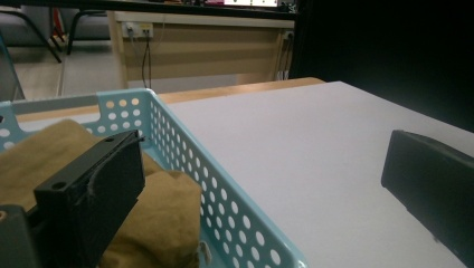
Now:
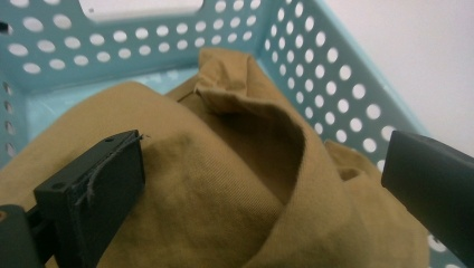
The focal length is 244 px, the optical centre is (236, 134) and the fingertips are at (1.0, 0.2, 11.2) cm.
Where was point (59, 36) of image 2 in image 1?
[1, 141]
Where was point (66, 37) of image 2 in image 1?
[5, 142]
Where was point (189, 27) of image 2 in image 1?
[93, 130]
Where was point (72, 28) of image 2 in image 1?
[10, 136]
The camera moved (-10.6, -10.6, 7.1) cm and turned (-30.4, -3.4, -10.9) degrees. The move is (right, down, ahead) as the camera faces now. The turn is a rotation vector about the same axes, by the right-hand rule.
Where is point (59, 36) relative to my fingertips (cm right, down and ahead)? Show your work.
In image 1: (1, 141)
Lens distortion: small
With the camera's turn undone = (1, 141) rotated by (30.4, 3.4, 10.9) degrees = (3, -49)
Parallax in y = -49 − 36 = -85 px
Pixels from centre = -49 − 134 = -183 px
Depth = (focal length × move down − pixels from centre × move ahead) / parallax = (244 × (-10.6) − (-183) × 7.1) / (-85) = (-2586.4 − (-1299.3)) / (-85) = -1287.1 / (-85) = 15.1 cm
Right of the camera ≈ -11.1 cm
Down from the camera ≈ -6.2 cm
Offset = (right, down, depth) − fingertips = (-11.1, -6.2, 15.1) − (1.0, 0.2, 11.2) = (-12.1, -6.4, 3.9) cm
Would closing now pinch that exact spot? no
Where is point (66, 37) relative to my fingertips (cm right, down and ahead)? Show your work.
In image 1: (5, 142)
Lens distortion: small
With the camera's turn undone = (5, 142) rotated by (30.4, 3.4, 10.9) degrees = (7, -47)
Parallax in y = -47 − 37 = -84 px
Pixels from centre = -47 − 134 = -181 px
Depth = (focal length × move down − pixels from centre × move ahead) / parallax = (244 × (-10.6) − (-181) × 7.1) / (-84) = (-2586.4 − (-1285.1)) / (-84) = -1301.3 / (-84) = 15.5 cm
Right of the camera ≈ -11.0 cm
Down from the camera ≈ -6.2 cm
Offset = (right, down, depth) − fingertips = (-11.0, -6.2, 15.5) − (1.0, 0.2, 11.2) = (-12.0, -6.4, 4.3) cm
Would closing now pinch that exact spot? no
